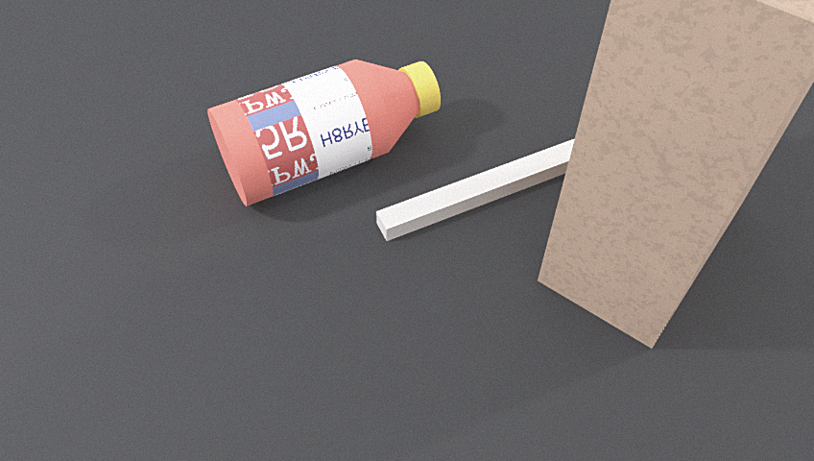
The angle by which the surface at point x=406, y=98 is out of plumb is 33°.
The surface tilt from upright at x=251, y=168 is 27°.
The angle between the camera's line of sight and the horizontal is 54°.
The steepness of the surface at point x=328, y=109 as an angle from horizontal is 30°.
